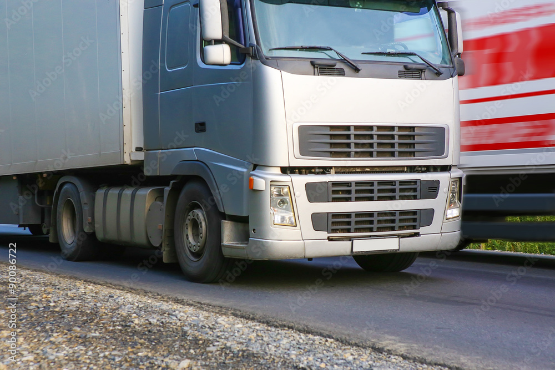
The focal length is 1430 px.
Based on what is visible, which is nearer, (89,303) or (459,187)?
(89,303)

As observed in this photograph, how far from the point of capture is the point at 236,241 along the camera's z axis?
45.7ft

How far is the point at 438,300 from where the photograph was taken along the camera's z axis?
1298cm

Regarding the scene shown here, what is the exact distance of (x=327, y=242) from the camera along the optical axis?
13555mm

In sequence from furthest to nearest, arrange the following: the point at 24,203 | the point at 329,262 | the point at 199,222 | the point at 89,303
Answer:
the point at 24,203
the point at 329,262
the point at 199,222
the point at 89,303

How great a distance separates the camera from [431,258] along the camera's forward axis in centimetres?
2030

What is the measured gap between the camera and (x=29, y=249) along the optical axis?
77.7ft

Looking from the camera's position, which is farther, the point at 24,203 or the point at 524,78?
the point at 24,203

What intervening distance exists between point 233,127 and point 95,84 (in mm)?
4502

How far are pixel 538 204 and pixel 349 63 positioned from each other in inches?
170

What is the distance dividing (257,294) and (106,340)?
4389 mm

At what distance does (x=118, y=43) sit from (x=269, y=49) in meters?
3.94

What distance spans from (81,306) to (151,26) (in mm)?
5371

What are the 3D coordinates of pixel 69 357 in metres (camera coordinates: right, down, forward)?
(-1.25, 1.04, 8.57)

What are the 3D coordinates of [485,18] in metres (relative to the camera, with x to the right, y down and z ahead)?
(2.54, -2.03, 17.41)

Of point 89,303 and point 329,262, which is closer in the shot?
point 89,303

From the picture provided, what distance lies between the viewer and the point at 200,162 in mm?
14703

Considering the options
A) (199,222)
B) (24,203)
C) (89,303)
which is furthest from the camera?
(24,203)

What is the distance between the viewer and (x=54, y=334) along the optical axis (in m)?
9.73

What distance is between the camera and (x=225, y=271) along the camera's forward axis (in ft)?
48.3

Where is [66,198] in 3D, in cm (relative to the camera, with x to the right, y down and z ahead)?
(-301, 20, 2033)

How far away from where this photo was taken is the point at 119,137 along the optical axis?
17047 mm

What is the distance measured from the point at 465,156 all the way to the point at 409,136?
12.3 feet
